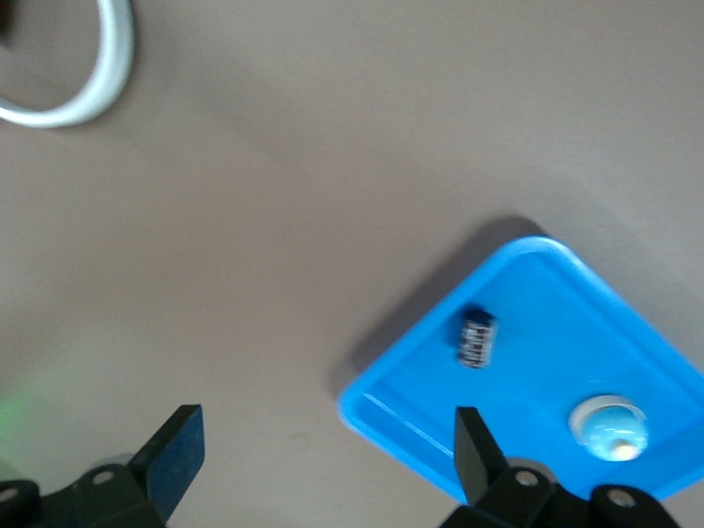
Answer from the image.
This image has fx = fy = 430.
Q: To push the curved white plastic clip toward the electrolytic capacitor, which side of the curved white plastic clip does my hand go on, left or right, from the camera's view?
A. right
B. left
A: B.
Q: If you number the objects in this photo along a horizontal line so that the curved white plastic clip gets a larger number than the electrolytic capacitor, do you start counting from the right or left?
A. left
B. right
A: B.
